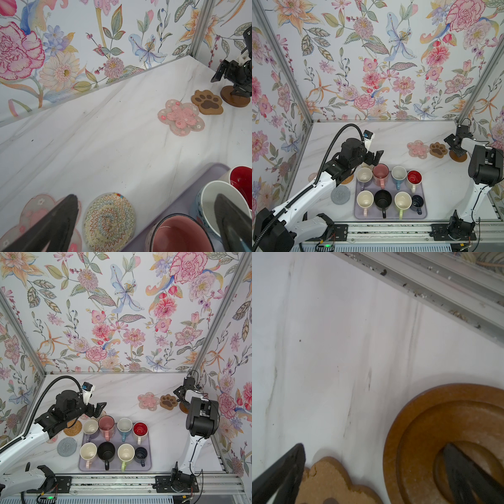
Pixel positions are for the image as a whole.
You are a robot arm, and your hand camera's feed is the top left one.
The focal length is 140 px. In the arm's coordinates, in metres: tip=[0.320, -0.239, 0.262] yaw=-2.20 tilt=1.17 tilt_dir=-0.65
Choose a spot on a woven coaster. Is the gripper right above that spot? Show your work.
Woven coaster: pixel (109, 220)
Going straight down, the gripper lands at: (138, 235)
Error right in the image ~ -0.062 m
Error up in the image ~ 0.024 m
Image right, in the arm's axes = (cos(yaw), sin(yaw)) = (cos(-2.20), sin(-2.20)) = (-0.589, -0.808)
Image up, in the arm's axes = (-sin(yaw), cos(yaw)) = (0.808, -0.589)
Move = error right * image right + error up * image up = -0.062 * (-0.589, -0.808) + 0.024 * (0.808, -0.589) = (0.056, 0.036) m
New position = tip + move = (0.320, -0.239) + (0.056, 0.036) = (0.376, -0.203) m
Distance to move = sqrt(0.056**2 + 0.036**2) = 0.067 m
Lined up (within 0.02 m)? 0.067 >= 0.02, so no
